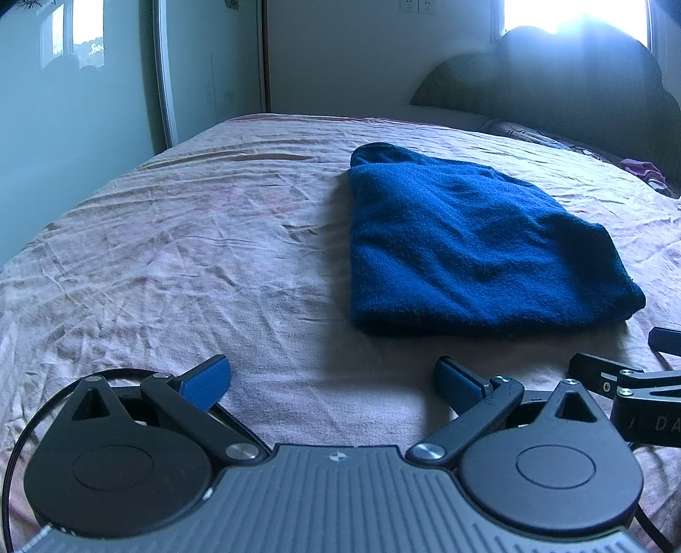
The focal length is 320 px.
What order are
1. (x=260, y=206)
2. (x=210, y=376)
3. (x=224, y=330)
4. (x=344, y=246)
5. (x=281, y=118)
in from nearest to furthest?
(x=210, y=376) < (x=224, y=330) < (x=344, y=246) < (x=260, y=206) < (x=281, y=118)

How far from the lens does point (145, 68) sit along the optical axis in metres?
0.656

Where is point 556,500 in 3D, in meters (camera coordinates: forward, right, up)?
(0.037, 0.040, -0.039)

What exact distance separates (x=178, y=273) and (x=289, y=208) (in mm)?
123

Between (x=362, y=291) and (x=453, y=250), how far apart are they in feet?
0.216

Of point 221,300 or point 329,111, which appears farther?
point 329,111

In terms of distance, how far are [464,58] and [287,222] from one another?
1.469 meters

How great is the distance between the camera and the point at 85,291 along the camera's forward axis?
0.180 metres

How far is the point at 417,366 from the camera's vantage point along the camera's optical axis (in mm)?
147

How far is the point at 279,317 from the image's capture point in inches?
6.85

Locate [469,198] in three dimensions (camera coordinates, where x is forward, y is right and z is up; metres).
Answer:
(0.233, 0.106, 0.070)

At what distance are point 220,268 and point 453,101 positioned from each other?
59.48 inches

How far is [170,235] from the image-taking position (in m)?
0.245

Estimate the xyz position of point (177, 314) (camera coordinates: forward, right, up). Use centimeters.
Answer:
(17.2, -9.5, -1.7)

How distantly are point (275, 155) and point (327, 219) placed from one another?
0.674 feet

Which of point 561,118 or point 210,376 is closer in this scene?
point 210,376

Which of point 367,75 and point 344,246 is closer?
point 344,246

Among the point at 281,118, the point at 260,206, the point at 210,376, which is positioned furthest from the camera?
the point at 281,118

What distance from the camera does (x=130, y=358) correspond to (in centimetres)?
14.1

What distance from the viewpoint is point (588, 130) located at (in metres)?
1.108

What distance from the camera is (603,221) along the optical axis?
0.302 meters

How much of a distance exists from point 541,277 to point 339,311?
0.130 metres

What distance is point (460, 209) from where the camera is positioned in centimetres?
22.3
